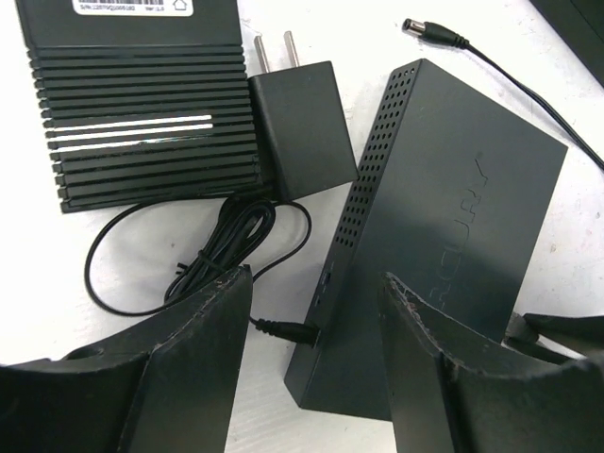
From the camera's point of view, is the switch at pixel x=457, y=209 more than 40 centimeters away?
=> no
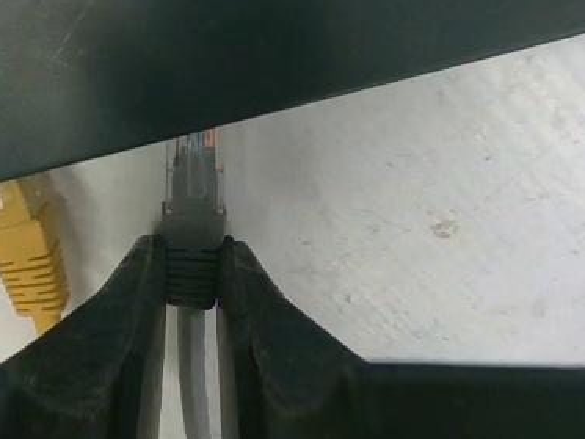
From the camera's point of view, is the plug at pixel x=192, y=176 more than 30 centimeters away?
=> no
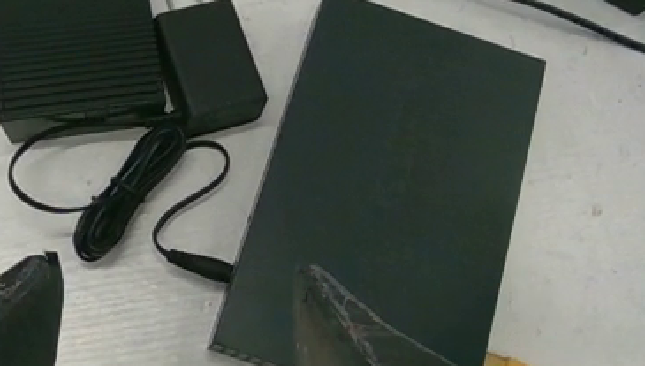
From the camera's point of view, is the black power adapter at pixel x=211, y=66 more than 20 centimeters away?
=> yes
